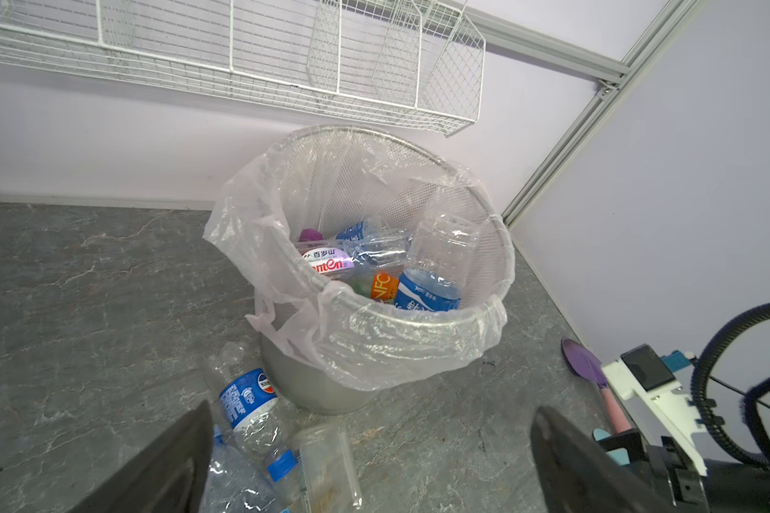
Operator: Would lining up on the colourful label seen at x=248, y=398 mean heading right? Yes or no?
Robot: no
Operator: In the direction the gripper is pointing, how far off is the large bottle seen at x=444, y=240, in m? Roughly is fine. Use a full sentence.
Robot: Along where the gripper points, the separation between its tips and the large bottle seen at x=444, y=240 is 0.31 metres.
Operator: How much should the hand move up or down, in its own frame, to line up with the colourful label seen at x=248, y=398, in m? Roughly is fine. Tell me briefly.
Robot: It's 0.23 metres down.
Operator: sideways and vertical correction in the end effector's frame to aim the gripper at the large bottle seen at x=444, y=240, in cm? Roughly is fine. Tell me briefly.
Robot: Move the gripper 11 centimetres right and 9 centimetres down.
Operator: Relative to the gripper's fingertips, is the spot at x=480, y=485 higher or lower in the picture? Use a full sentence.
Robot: The spot at x=480, y=485 is lower in the picture.
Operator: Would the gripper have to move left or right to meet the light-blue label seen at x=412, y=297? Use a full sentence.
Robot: Horizontally, the light-blue label seen at x=412, y=297 is offset from the gripper to the right.
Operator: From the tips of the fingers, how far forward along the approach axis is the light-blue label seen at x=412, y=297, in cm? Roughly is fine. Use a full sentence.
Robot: The light-blue label seen at x=412, y=297 lies ahead of the gripper tips, along the gripper axis, by 22 centimetres.
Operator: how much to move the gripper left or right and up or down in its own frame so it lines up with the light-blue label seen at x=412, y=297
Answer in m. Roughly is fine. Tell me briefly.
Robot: You'd move 0.06 metres right and 0.11 metres down.
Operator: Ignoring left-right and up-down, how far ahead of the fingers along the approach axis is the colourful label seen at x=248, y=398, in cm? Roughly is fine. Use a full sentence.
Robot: The axial distance from the jaws to the colourful label seen at x=248, y=398 is 20 centimetres.
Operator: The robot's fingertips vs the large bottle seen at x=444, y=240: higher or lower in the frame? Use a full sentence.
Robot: The robot's fingertips are lower in the frame.
